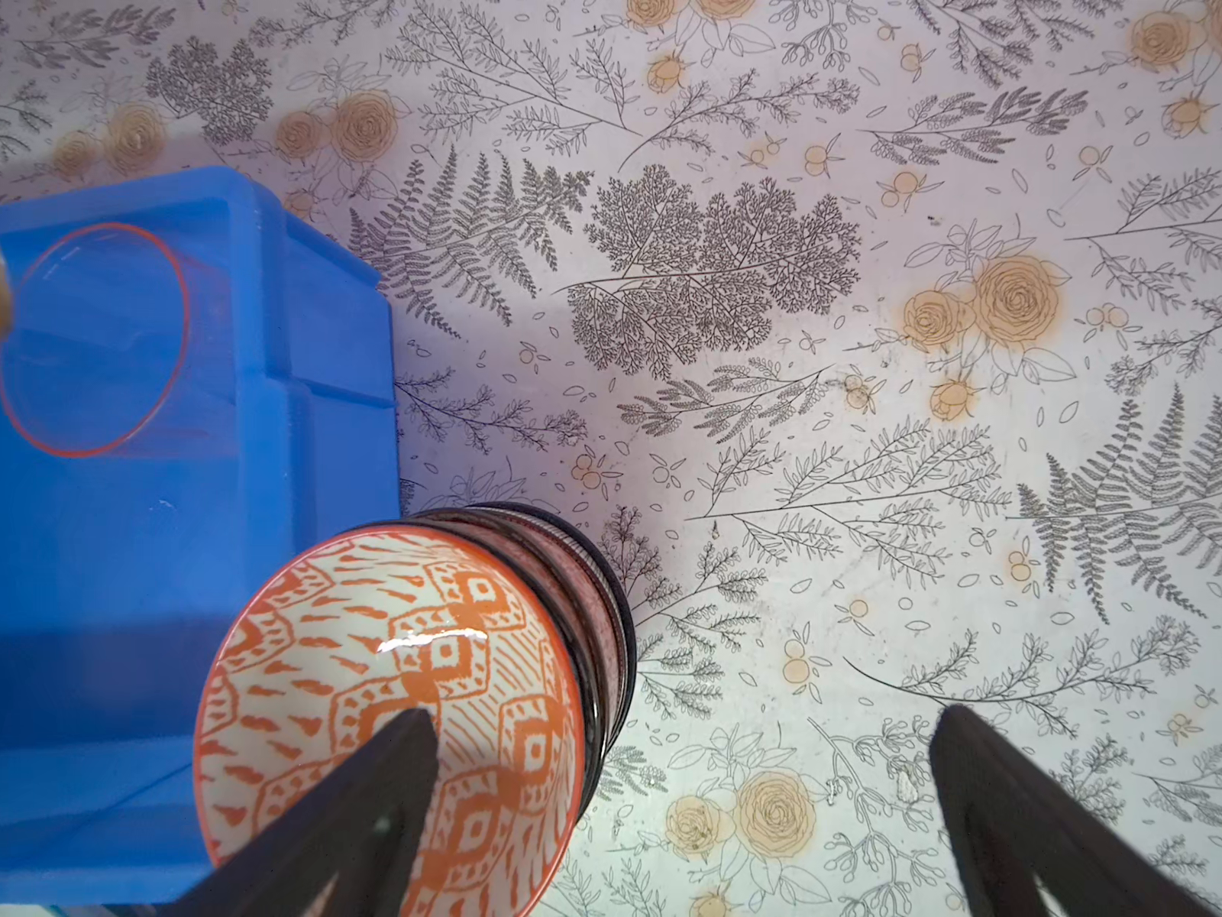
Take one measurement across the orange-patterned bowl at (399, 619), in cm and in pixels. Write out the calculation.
Physical span ≈ 11.8 cm
Edge pixels: (214, 665), (585, 767)
Apparent span = √((585 - 214)² + (767 - 665)²) = 385 px
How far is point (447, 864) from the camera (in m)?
0.171
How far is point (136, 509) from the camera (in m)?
0.289
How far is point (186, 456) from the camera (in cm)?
28.8
